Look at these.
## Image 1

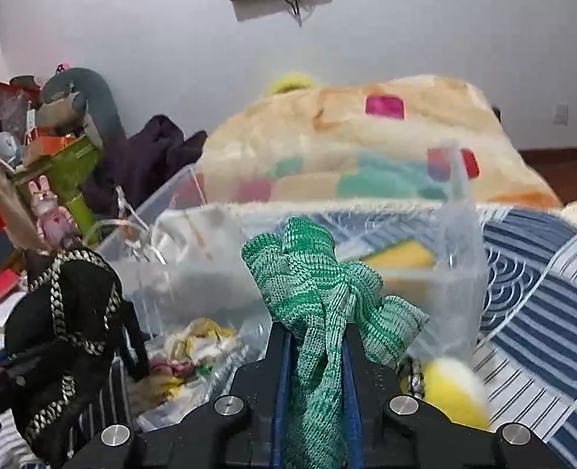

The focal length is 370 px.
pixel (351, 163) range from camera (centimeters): 58
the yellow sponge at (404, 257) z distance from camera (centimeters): 21
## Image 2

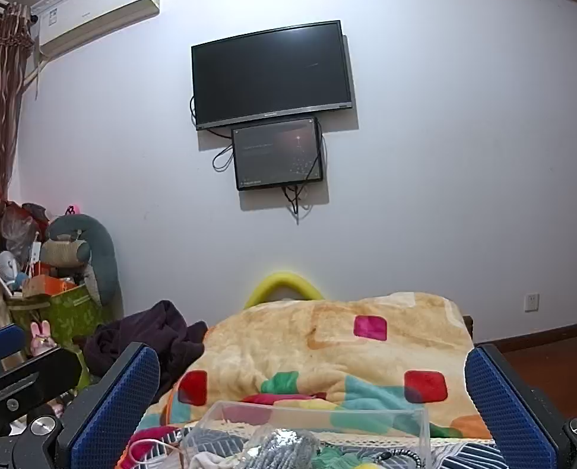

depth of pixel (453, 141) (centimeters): 154
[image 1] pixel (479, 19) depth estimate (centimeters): 120
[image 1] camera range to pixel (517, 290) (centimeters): 21
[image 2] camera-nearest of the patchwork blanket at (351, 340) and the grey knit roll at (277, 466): grey knit roll
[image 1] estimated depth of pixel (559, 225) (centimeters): 24
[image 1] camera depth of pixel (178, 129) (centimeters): 94
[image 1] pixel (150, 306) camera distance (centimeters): 25
